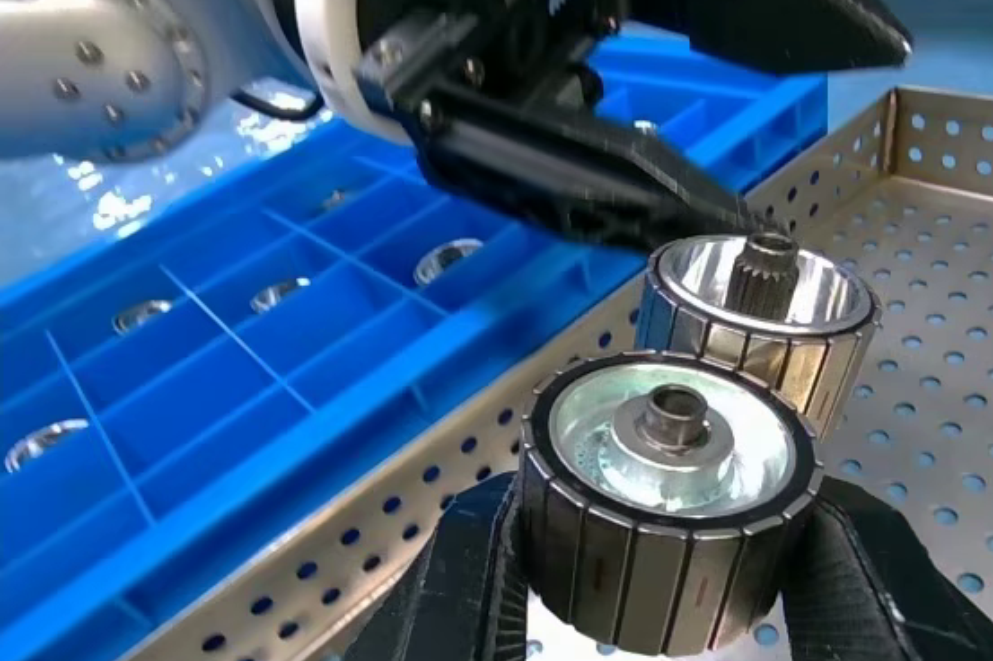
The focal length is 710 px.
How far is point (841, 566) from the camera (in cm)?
7.7
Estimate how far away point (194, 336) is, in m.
0.310
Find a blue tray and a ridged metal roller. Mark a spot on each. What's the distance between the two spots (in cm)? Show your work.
Blue tray: at (273, 406), depth ≈ 23.7 cm
Ridged metal roller: at (672, 476), depth ≈ 7.5 cm
Gap in the image plane ≈ 10.9 cm
Depth gap = 23.7 - 7.5 = 16.2 cm
Straight-line distance = sqrt(gap in the image plane^2 + depth gap^2) = sqrt(10.9^2 + 16.2^2) = 19.5 cm
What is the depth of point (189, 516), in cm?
17.8
